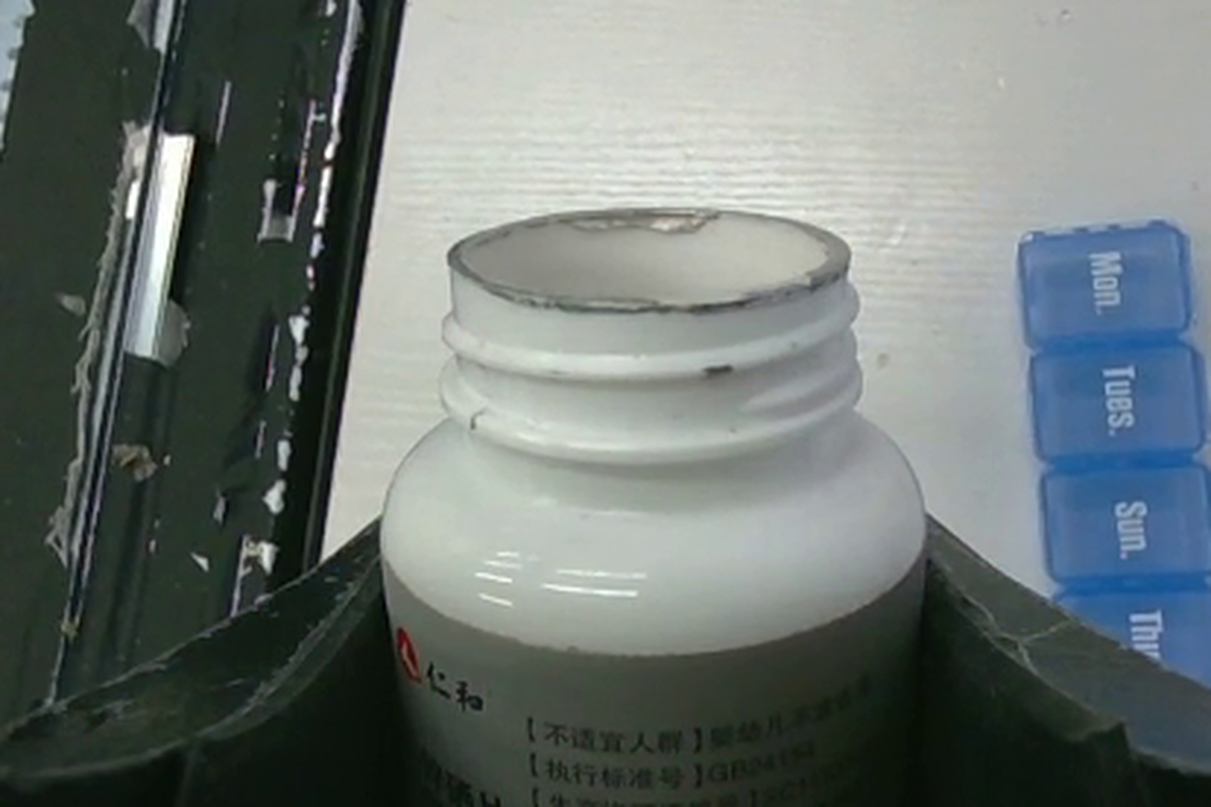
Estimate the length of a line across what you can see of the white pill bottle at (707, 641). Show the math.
Physical size ~ 4.5 cm
Edges: (396, 641), (914, 641)
Size in pixels = 914 - 396 = 518 px
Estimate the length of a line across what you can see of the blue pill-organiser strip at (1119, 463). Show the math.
Physical size ~ 3.3 cm
Edges: (1048, 471), (1194, 455)
Size in pixels = sqrt((1194 - 1048)**2 + (471 - 455)**2) = 147 px
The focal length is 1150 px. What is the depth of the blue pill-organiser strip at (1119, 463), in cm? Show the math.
Distance = focal length * physical size / size in pixels = 1150 * 3.3 / 147 = 25.8 cm
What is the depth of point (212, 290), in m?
0.338
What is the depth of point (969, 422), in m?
0.295
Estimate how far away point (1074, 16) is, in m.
0.306
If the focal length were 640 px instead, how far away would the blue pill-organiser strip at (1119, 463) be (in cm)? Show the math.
Distance = focal length * physical size / size in pixels = 640 * 3.3 / 147 = 14.4 cm
